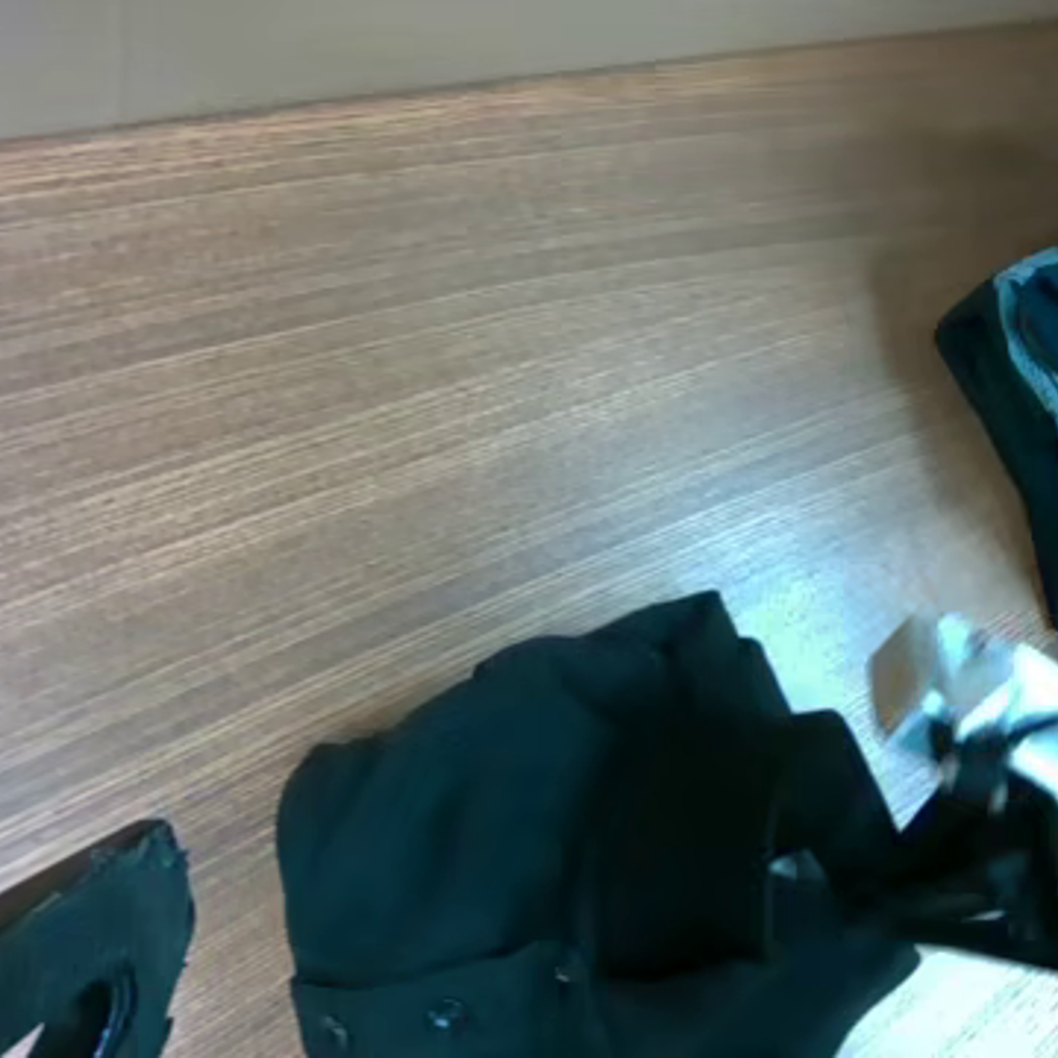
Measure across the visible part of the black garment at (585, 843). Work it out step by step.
Real size: about 22.0 cm
Opposite edges: (284, 876), (886, 811)
Apparent size = sqrt((886 - 284)^2 + (876 - 811)^2) = 605 px
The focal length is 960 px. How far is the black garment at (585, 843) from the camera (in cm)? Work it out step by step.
Depth = focal length * real size / apparent size = 960 * 22.0 / 605 = 34.9 cm
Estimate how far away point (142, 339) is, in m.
0.36
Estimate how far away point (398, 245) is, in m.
0.42
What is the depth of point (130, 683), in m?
0.33
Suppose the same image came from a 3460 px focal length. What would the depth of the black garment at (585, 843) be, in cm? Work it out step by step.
Depth = focal length * real size / apparent size = 3460 * 22.0 / 605 = 125.8 cm
